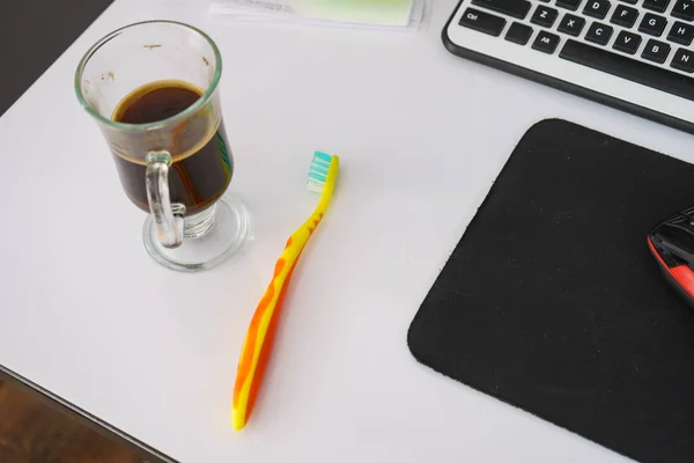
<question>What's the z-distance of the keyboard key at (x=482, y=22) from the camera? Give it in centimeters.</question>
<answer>73.2 centimeters</answer>
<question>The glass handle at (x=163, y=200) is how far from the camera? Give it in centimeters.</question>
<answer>58.8 centimeters</answer>
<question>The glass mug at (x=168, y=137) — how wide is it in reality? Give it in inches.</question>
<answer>2.5 inches</answer>
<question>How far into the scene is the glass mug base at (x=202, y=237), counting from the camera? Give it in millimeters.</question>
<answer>676 millimeters</answer>
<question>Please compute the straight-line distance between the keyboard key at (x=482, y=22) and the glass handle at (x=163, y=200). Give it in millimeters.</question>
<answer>262 millimeters</answer>
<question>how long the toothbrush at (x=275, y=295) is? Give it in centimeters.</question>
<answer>15.9 centimeters</answer>
